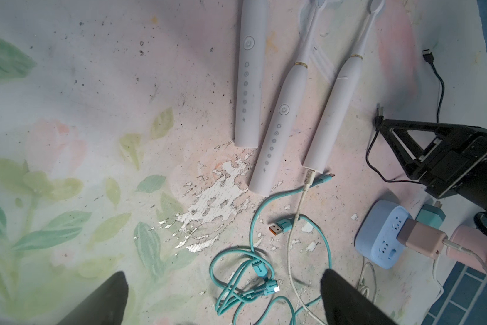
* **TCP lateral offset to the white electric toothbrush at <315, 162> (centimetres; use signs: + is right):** 11.1
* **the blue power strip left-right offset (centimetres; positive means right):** 24.5
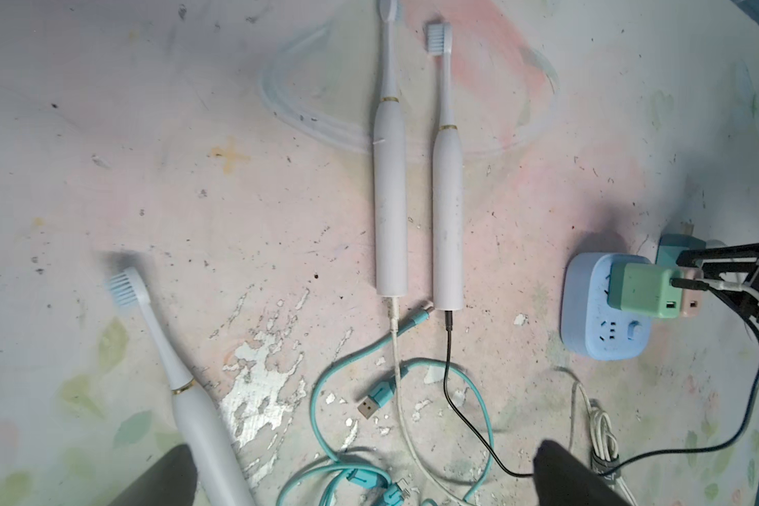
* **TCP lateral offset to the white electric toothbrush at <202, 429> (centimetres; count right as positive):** -10.2
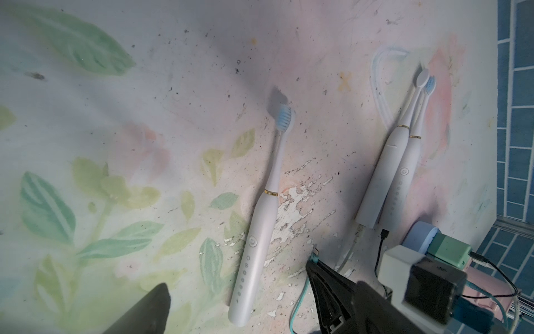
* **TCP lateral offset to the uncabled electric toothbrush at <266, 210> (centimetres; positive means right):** 0.5
